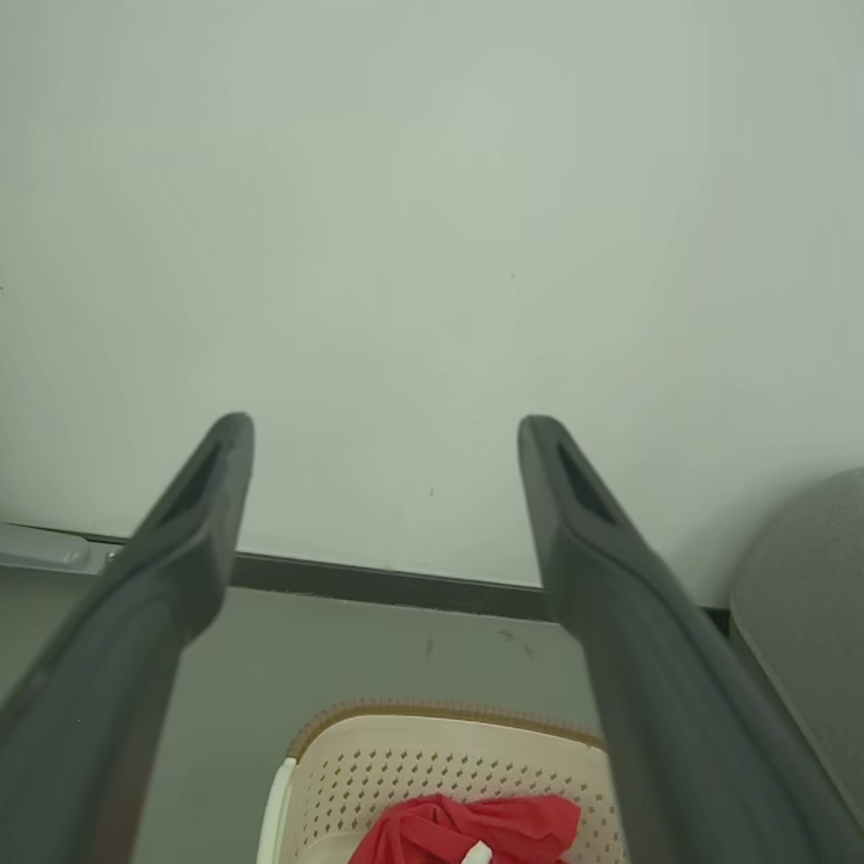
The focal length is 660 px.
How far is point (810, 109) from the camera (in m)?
0.54
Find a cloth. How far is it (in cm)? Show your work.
Pixel: (430, 829)
Opposite edges: (368, 833), (576, 833)
Apparent span = 576 − 368 = 208 px
Actual span ≈ 16.6 cm
Depth = focal length × actual span / apparent span = 660 × 16.6 / 208 = 52.7 cm
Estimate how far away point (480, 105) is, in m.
0.53
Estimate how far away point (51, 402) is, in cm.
63.6
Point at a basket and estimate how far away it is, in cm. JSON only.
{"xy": [381, 754], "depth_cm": 51.4}
